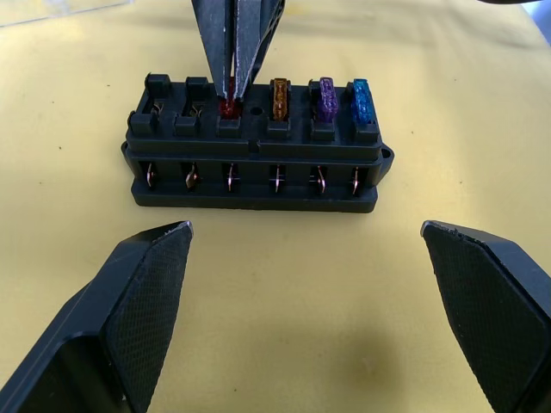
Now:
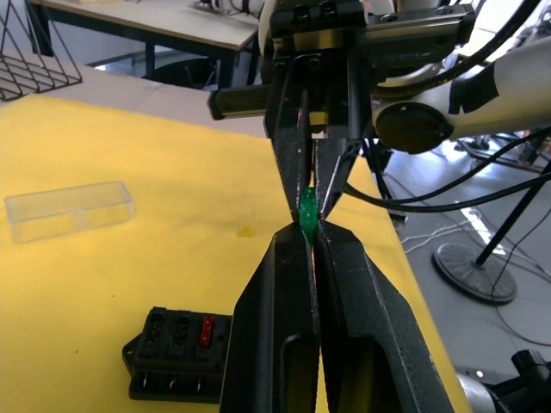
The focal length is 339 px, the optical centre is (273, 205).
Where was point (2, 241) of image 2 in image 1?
out of view
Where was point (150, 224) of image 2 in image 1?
[155, 4]
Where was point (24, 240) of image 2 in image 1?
out of view
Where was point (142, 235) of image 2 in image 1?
[145, 17]
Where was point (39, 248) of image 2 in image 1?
[8, 40]
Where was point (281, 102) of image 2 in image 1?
moved
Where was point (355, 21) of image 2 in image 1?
out of view
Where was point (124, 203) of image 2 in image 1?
out of view
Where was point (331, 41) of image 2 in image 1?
out of view
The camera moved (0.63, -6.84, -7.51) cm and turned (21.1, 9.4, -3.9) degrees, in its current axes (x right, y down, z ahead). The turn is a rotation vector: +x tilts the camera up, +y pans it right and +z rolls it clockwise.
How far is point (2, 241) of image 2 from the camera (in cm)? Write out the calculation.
Same point in image 1: out of view, so can't triangulate
Depth ≈ 26.0 cm
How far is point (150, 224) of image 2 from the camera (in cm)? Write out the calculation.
Same point in image 1: (155, 4)
Lens distortion: small
With the camera's turn undone = (155, 4) rotated by (-21.1, -9.4, 3.9) degrees = (119, 132)
Shift in y = 132 - 224 = -92 px
Pixels from centre = 132 - 205 = -73 px
Depth = (focal length · move down - pixels from centre · move ahead) / shift = (339 · (-6.84) - (-73) · (-7.51)) / (-92) = (-2318.76 - 548.23) / (-92) = -2866.99 / (-92) = 31.2 cm
